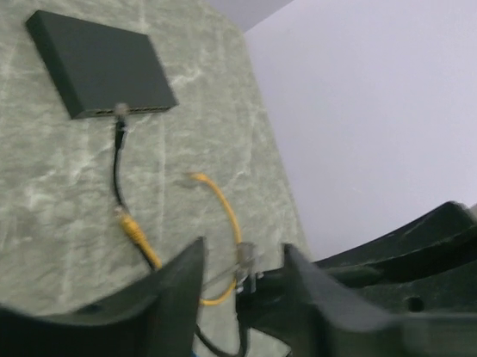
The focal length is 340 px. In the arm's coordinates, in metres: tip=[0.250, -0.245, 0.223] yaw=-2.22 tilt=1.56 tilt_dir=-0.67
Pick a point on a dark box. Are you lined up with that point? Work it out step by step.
Dark box: pixel (102, 66)
Going straight down, the gripper lands at: (4, 327)
Offset right in the image ≈ -0.039 m (as if seen from straight overhead; perspective puts the point's pixel right of the landing spot)
Offset up in the image ≈ 0.263 m
Image right, in the arm's axes = (cos(yaw), sin(yaw)) = (cos(-2.22), sin(-2.22)) = (-0.605, -0.797)
Image up, in the arm's axes = (-sin(yaw), cos(yaw)) = (0.797, -0.605)
Move = offset right × image right + offset up × image up = -0.039 × (-0.605, -0.797) + 0.263 × (0.797, -0.605) = (0.233, -0.128) m
Goal = tip + move = (0.250, -0.245) + (0.233, -0.128) = (0.483, -0.373) m
Distance to move = √(0.233² + (-0.128)²) = 0.266 m
Lined up (within 0.02 m)? 0.266 ≥ 0.02, so no
